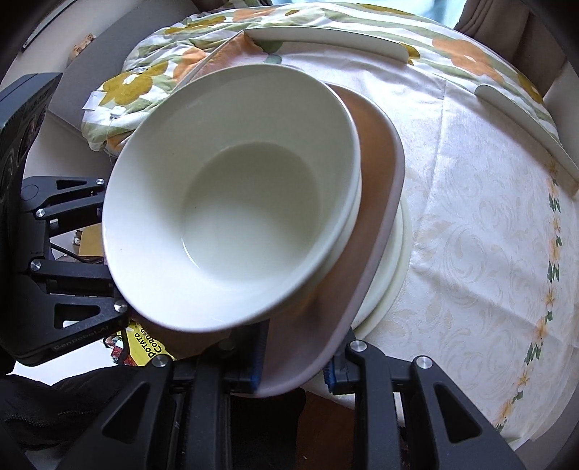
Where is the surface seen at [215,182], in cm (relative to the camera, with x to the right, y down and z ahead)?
(-4.4, -3.8, 12.4)

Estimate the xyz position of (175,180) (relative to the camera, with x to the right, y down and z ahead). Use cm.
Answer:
(-7.1, -4.1, 12.2)

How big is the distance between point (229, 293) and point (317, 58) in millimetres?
317

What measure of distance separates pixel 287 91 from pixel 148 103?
30.50 inches

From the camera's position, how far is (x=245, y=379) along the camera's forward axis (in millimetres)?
64

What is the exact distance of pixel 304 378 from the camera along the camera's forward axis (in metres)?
0.065

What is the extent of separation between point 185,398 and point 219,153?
12.9cm

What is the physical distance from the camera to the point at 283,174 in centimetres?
11.0

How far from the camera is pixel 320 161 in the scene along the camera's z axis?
9.7 cm

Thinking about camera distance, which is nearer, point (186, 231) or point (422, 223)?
point (186, 231)

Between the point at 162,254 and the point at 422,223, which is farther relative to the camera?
the point at 422,223

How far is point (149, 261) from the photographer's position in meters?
0.098

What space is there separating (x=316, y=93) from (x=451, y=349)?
0.203m

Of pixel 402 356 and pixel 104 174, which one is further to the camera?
pixel 104 174

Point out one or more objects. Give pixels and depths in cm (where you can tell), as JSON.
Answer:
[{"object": "bowls", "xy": [235, 196], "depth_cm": 11.8}, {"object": "cream plate", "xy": [394, 261]}, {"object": "floral tablecloth", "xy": [477, 223], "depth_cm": 15.1}]

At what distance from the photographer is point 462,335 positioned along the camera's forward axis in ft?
0.443

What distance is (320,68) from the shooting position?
0.220 m

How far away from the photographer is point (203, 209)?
0.405 ft
